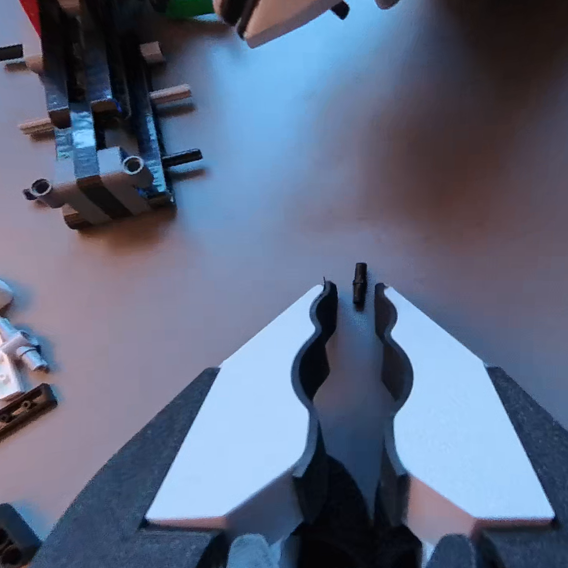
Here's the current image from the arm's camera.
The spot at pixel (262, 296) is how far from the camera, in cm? Somewhere near 15.8 centimeters.
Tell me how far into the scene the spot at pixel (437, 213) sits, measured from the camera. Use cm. The camera is 15.9 centimeters from the spot at pixel (437, 213).
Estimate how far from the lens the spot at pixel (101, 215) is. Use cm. Looks like 17.3 centimeters.
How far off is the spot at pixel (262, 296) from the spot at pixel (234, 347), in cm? Looks like 2.2 centimeters.
